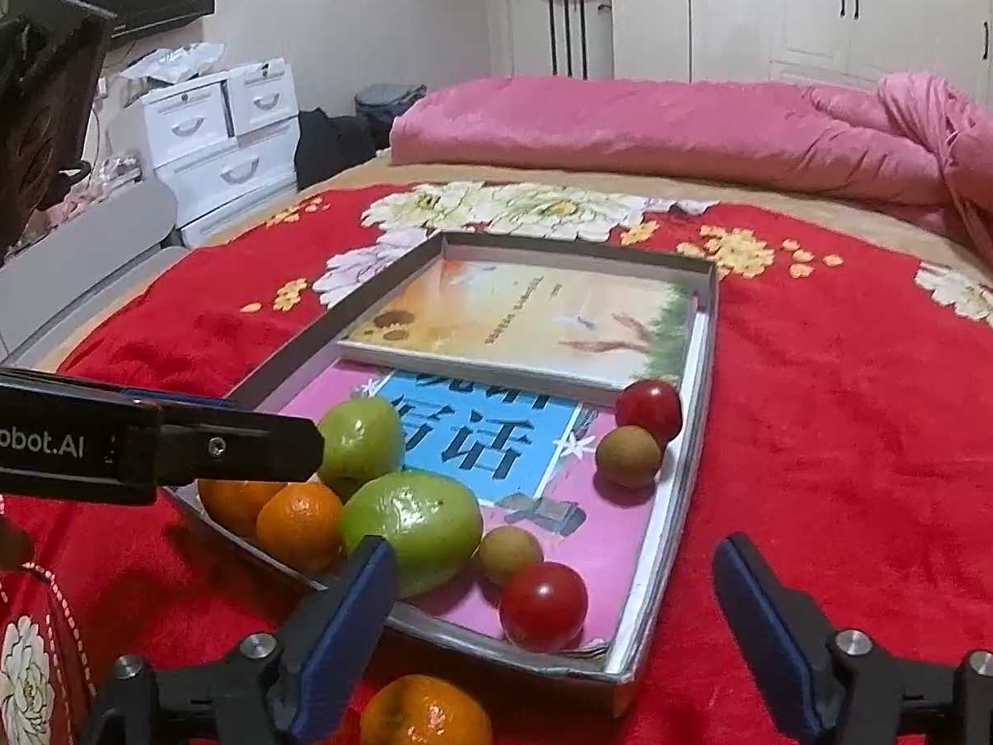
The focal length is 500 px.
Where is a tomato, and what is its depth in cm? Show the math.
Location: (543, 606)
Endpoints: (499, 607), (588, 607)
Size in the image = 588 − 499 = 89 px
True size ≈ 2.8 cm
Depth = focal length × true size / size in the image = 500 × 2.8 / 89 = 15.7 cm
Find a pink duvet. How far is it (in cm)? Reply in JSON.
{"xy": [729, 138], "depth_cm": 60.7}
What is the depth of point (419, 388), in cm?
27.3
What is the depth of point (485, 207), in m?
0.498
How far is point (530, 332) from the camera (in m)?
0.301
